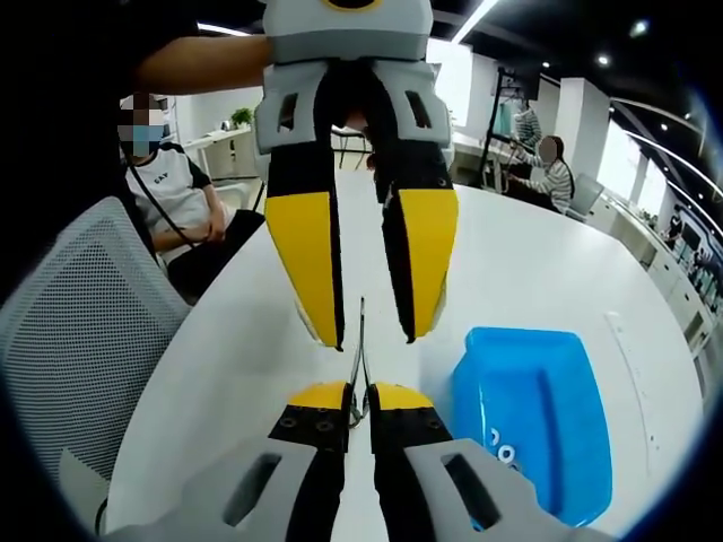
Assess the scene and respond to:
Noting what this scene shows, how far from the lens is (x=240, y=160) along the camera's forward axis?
2.79 m

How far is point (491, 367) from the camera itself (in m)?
0.17

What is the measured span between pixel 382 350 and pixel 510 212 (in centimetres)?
48.9

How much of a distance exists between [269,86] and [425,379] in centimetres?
21.6

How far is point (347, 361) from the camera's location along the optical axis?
7.34 inches

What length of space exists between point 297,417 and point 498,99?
6.487ft

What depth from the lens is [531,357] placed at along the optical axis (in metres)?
0.16

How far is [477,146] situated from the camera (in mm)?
1667

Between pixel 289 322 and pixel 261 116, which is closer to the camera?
pixel 261 116

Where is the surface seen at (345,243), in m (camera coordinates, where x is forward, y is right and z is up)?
(0.320, -0.024, 0.044)

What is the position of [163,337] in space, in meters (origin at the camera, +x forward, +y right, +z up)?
(0.182, -0.214, -0.065)

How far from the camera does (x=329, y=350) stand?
0.634ft

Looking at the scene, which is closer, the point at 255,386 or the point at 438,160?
the point at 438,160

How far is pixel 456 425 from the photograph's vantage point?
13.8 cm

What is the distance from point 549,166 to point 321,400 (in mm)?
2175

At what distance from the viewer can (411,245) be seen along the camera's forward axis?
73 millimetres

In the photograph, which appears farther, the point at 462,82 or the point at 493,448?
the point at 462,82
